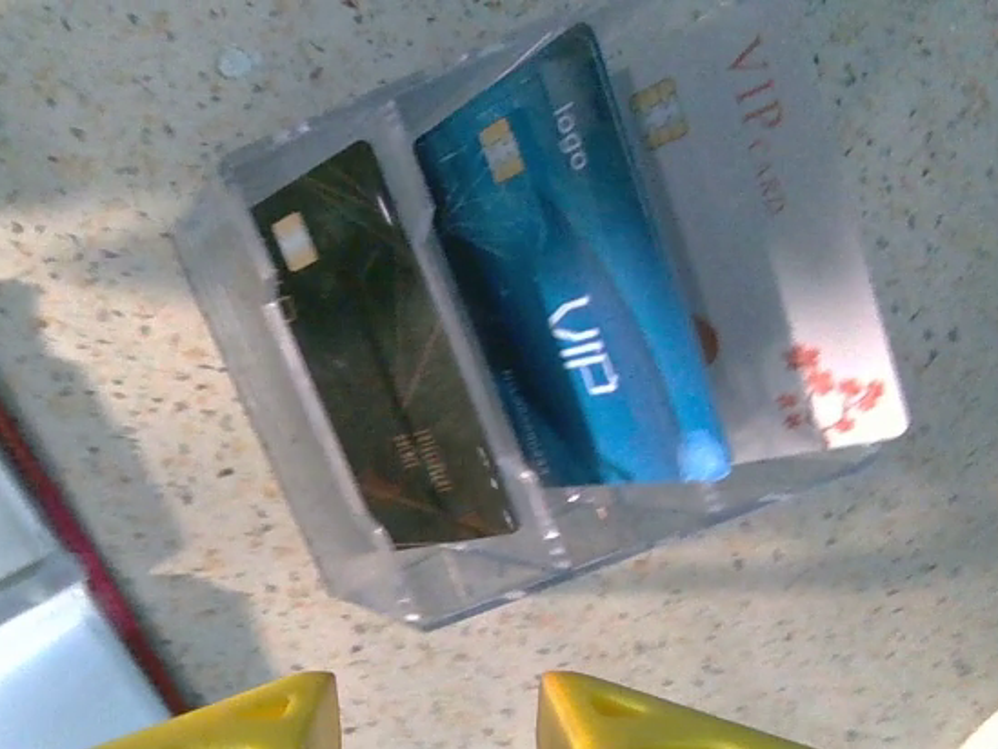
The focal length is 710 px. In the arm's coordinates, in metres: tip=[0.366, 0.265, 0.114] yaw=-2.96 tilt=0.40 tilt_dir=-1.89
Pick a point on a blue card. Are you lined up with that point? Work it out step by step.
Blue card: pixel (617, 391)
Where the gripper would land: (374, 563)
Error right in the image ≈ 0.046 m
Error up in the image ≈ 0.039 m
Image right, in the arm's axes = (cos(yaw), sin(yaw)) = (cos(-2.96), sin(-2.96)) = (-0.984, -0.181)
Image up, in the arm's axes = (-sin(yaw), cos(yaw)) = (0.181, -0.984)
Move = error right * image right + error up * image up = 0.046 * (-0.984, -0.181) + 0.039 * (0.181, -0.984) = (-0.038, -0.047) m
Target = tip + move = (0.366, 0.265) + (-0.038, -0.047) = (0.328, 0.218) m
Length of the move = sqrt((-0.038)^2 + (-0.047)^2) = 0.060 m
Lined up (within 0.02 m)? 0.060 >= 0.02, so no
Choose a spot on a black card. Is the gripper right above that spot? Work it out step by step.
Black card: pixel (380, 346)
Where the gripper would land: (374, 563)
Error right in the image ≈ 0.002 m
Error up in the image ≈ 0.049 m
Image right, in the arm's axes = (cos(yaw), sin(yaw)) = (cos(-2.96), sin(-2.96)) = (-0.984, -0.181)
Image up, in the arm's axes = (-sin(yaw), cos(yaw)) = (0.181, -0.984)
Move = error right * image right + error up * image up = 0.002 * (-0.984, -0.181) + 0.049 * (0.181, -0.984) = (0.007, -0.049) m
Target = tip + move = (0.366, 0.265) + (0.007, -0.049) = (0.373, 0.216) m
Length of the move = sqrt(0.007^2 + (-0.049)^2) = 0.049 m
Lined up (within 0.02 m)? 0.049 >= 0.02, so no
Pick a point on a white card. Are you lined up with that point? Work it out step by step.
White card: pixel (789, 291)
Where the gripper would land: (374, 563)
Error right in the image ≈ 0.078 m
Error up in the image ≈ 0.058 m
Image right, in the arm's axes = (cos(yaw), sin(yaw)) = (cos(-2.96), sin(-2.96)) = (-0.984, -0.181)
Image up, in the arm's axes = (-sin(yaw), cos(yaw)) = (0.181, -0.984)
Move = error right * image right + error up * image up = 0.078 * (-0.984, -0.181) + 0.058 * (0.181, -0.984) = (-0.066, -0.071) m
Target = tip + move = (0.366, 0.265) + (-0.066, -0.071) = (0.300, 0.194) m
Length of the move = sqrt((-0.066)^2 + (-0.071)^2) = 0.097 m
Lined up (within 0.02 m)? 0.097 >= 0.02, so no
